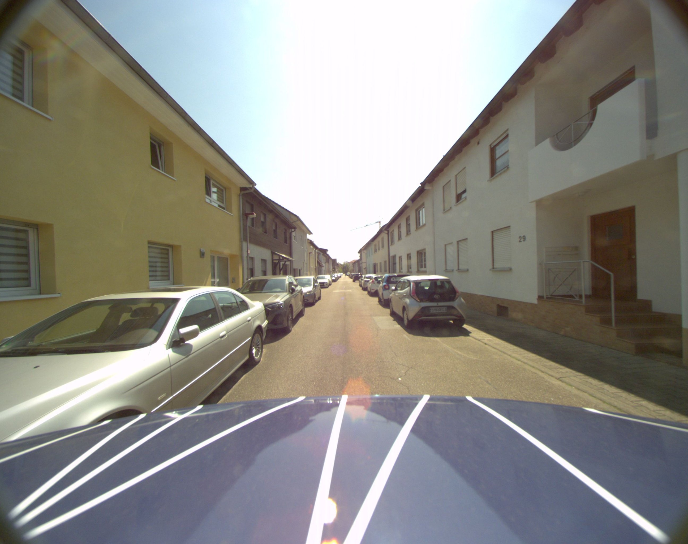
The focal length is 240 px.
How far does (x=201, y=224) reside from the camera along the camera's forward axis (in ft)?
26.4

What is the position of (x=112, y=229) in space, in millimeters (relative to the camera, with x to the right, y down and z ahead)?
(-4756, -919, 4926)

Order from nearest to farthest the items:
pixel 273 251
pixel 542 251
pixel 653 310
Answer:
1. pixel 653 310
2. pixel 542 251
3. pixel 273 251

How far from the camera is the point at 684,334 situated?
136 inches

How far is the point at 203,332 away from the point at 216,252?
658 centimetres

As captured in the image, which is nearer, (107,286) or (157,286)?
(107,286)

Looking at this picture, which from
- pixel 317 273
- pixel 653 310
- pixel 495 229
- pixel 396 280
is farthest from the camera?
pixel 317 273

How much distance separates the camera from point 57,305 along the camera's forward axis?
3.97 metres

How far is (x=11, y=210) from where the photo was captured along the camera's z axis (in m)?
3.44

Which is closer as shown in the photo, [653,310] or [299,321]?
[653,310]

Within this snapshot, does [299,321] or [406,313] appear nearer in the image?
[406,313]

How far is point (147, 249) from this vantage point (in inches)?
241

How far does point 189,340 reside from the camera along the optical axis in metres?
3.11

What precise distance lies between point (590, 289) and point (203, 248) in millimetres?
11056

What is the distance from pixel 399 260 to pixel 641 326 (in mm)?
17079

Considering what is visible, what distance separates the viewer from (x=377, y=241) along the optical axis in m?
34.1

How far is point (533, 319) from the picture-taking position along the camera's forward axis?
6272 mm

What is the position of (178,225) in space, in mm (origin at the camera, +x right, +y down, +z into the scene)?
(-4770, -1411, 6905)

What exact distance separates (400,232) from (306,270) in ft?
43.5

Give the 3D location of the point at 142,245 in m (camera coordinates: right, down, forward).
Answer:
(-4.75, -0.68, 5.66)

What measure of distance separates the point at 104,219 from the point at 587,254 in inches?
427

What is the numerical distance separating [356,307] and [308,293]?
2588 mm

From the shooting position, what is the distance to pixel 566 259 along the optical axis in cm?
599
